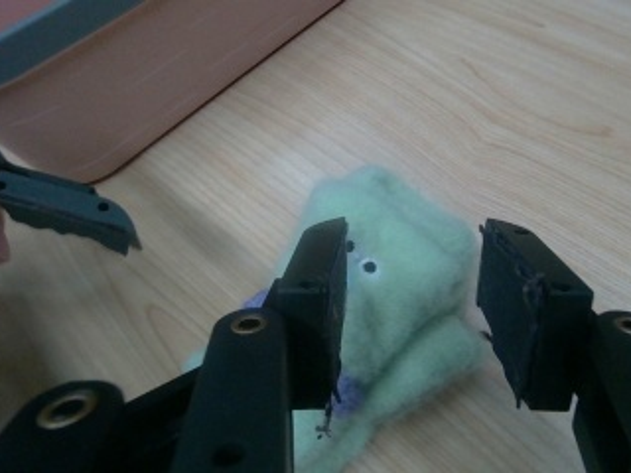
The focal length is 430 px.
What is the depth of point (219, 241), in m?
0.217
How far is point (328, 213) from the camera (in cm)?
15.8
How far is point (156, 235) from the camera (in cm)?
22.1
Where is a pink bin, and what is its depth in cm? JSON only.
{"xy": [83, 73], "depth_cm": 19.5}
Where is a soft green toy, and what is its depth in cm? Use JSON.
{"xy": [411, 343], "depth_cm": 14.4}
